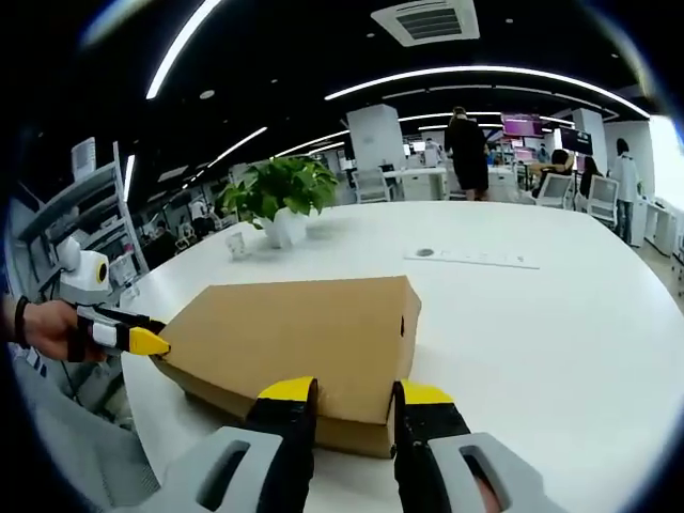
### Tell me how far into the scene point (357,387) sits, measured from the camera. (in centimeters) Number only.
10.9

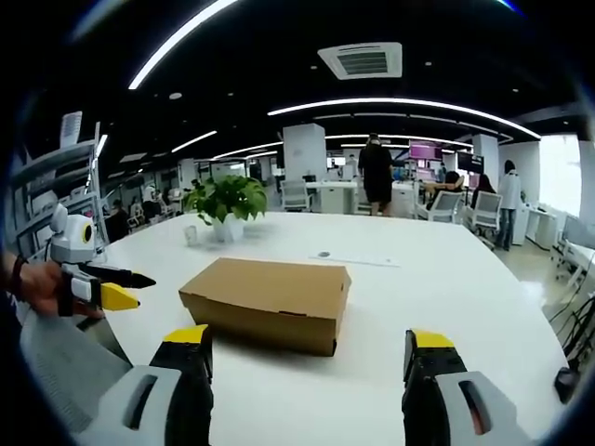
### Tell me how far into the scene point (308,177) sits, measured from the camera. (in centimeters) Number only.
531.2

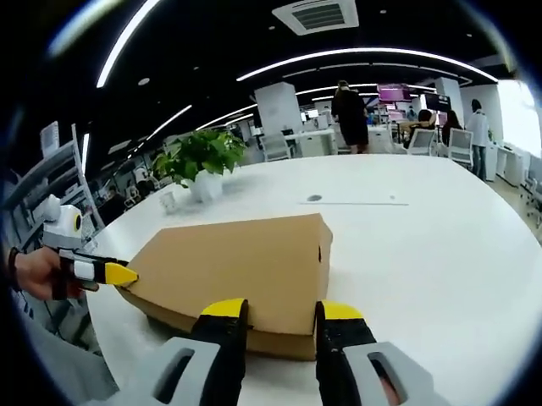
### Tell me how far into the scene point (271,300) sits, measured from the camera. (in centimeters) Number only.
11.4

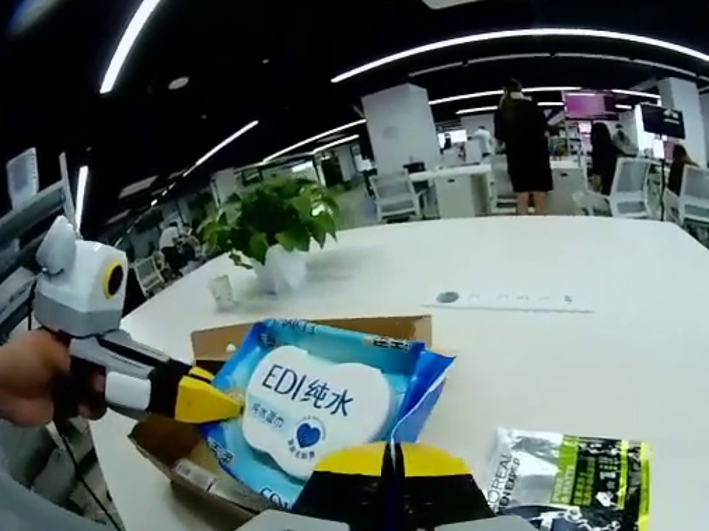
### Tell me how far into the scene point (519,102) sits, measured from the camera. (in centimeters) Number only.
200.2

